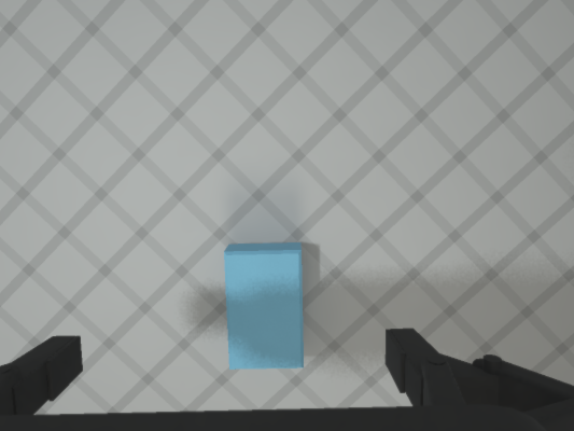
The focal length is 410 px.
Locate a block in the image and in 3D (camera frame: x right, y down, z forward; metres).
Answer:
[264,305], at (-0.011, 0.043, 0.201)

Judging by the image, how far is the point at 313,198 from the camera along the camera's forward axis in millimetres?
212

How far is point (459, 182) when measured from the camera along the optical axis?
210 millimetres

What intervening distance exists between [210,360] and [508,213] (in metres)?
0.174

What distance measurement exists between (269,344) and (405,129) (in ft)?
0.411

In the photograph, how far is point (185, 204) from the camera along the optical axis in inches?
8.39

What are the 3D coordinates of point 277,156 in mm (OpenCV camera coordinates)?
(-5, -30, 209)

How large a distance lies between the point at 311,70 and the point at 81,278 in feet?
0.527

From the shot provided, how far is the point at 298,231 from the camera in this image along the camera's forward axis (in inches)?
8.44

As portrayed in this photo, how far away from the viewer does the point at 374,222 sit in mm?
213

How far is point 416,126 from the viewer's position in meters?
0.206

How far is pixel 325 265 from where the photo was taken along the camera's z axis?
0.712ft

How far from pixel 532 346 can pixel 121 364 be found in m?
0.222

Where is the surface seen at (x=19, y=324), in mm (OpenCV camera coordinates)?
(-144, 59, 224)

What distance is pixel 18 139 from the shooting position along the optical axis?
0.685ft
